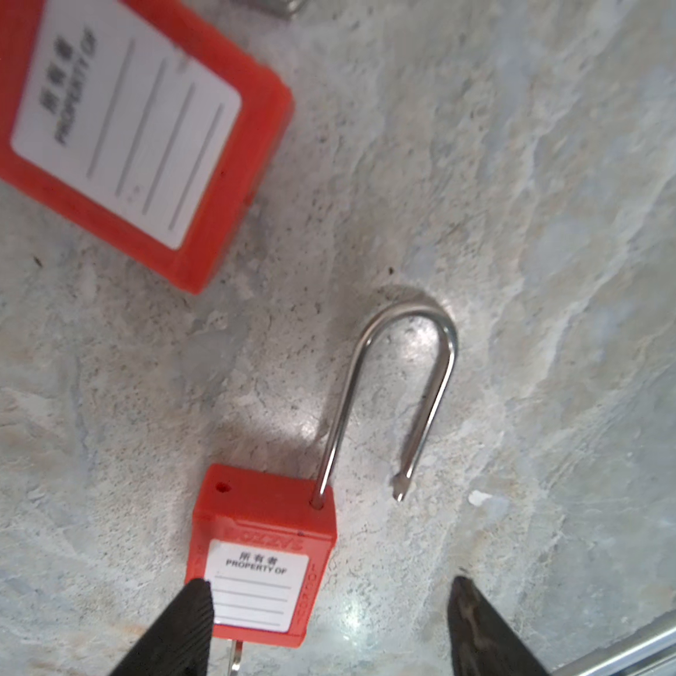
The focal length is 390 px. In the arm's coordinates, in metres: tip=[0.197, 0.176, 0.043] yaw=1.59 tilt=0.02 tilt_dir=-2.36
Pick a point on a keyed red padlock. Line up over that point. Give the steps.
Keyed red padlock: pixel (265, 517)
Where the gripper would land: (316, 551)
Error right in the image ≈ -0.013 m
Error up in the image ≈ 0.010 m
Image right, in the arm's axes = (cos(yaw), sin(yaw)) = (cos(1.59), sin(1.59)) = (-0.019, 1.000)
Image up, in the arm's axes = (-sin(yaw), cos(yaw)) = (-1.000, -0.019)
Move = error right × image right + error up × image up = -0.013 × (-0.019, 1.000) + 0.010 × (-1.000, -0.019) = (-0.010, -0.013) m
Goal = tip + move = (0.197, 0.176) + (-0.010, -0.013) = (0.187, 0.163) m
Length of the move = √((-0.010)² + (-0.013)²) = 0.016 m
Lined up already (within 0.02 m)? 0.016 < 0.02, so yes
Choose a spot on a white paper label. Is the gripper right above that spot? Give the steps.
White paper label: pixel (128, 114)
Where the gripper would land: (316, 551)
Error right in the image ≈ -0.030 m
Error up in the image ≈ 0.096 m
Image right, in the arm's axes = (cos(yaw), sin(yaw)) = (cos(1.59), sin(1.59)) = (-0.019, 1.000)
Image up, in the arm's axes = (-sin(yaw), cos(yaw)) = (-1.000, -0.019)
Move = error right × image right + error up × image up = -0.030 × (-0.019, 1.000) + 0.096 × (-1.000, -0.019) = (-0.095, -0.032) m
Goal = tip + move = (0.197, 0.176) + (-0.095, -0.032) = (0.102, 0.144) m
Length of the move = √((-0.095)² + (-0.032)²) = 0.100 m
Lined up (within 0.02 m)? 0.100 ≥ 0.02, so no
